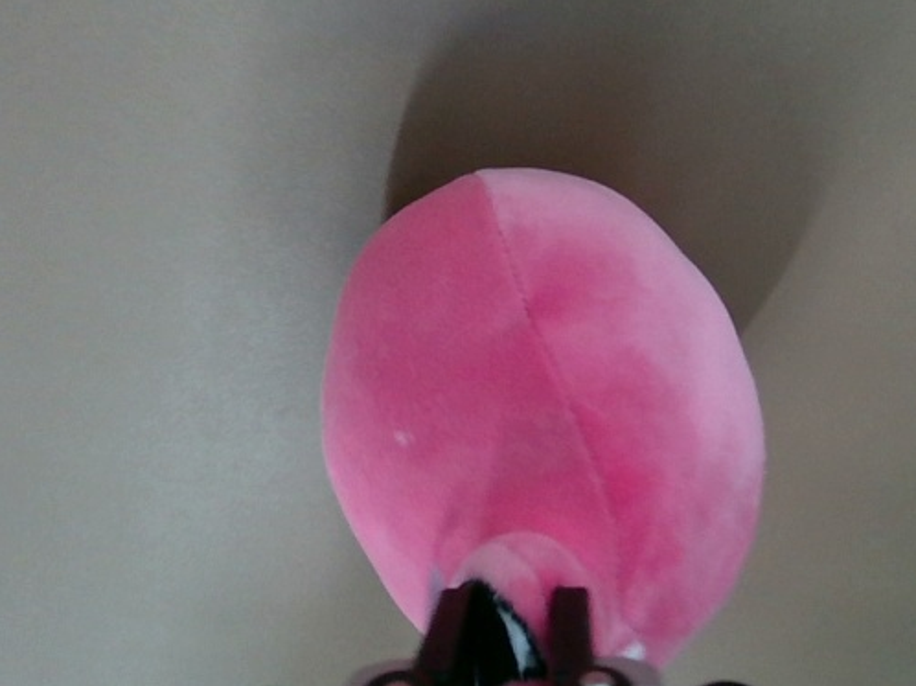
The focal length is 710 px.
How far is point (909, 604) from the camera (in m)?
0.498
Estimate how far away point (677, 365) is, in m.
0.189
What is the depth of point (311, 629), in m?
0.425
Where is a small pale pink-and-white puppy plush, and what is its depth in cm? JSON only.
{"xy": [543, 418], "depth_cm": 16.8}
